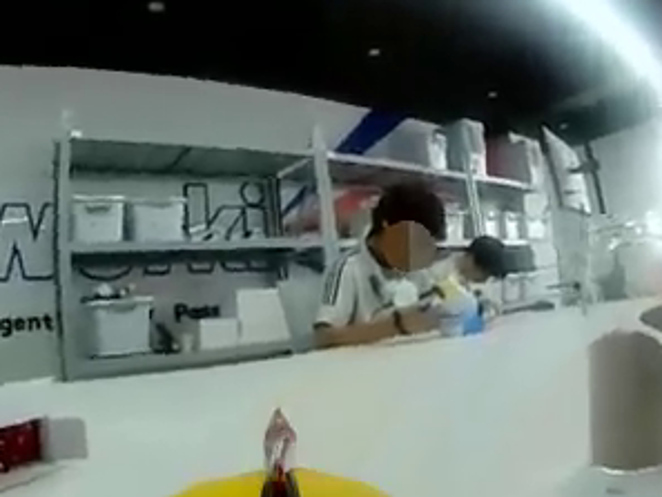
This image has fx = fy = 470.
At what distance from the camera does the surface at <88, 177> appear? 251.2 centimeters
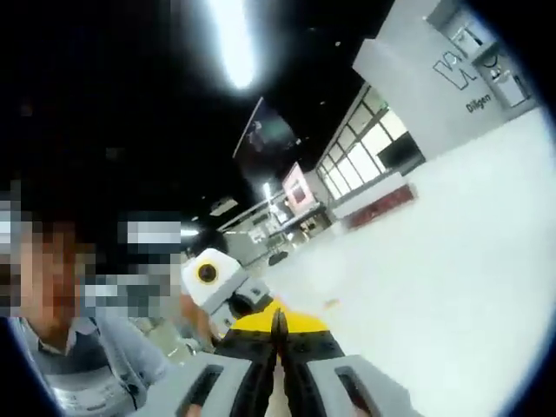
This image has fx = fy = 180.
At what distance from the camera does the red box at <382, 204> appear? 46.8 centimeters
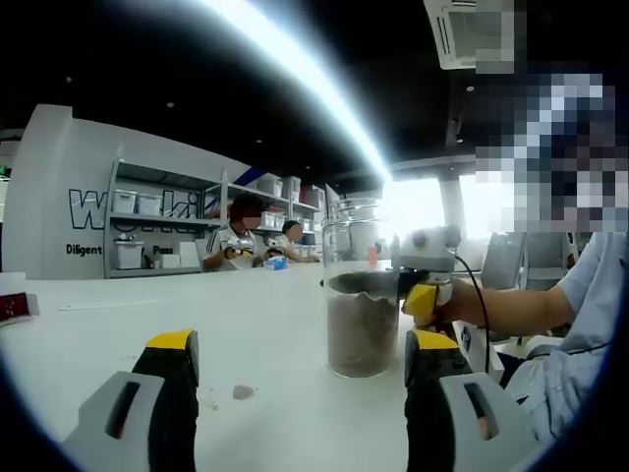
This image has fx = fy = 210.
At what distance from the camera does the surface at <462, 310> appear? 22.7 centimeters
